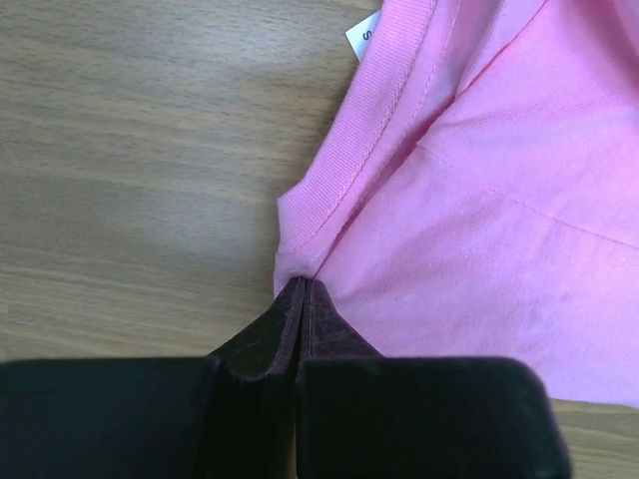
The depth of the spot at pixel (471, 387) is 3.2cm.
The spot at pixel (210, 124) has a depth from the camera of 13.1cm.
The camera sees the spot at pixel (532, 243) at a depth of 14.5cm.
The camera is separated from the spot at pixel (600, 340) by 15.8cm.
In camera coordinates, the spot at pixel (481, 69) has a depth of 12.6cm.
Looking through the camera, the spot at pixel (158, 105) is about 12.9cm away.
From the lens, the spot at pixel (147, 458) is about 2.9cm away.
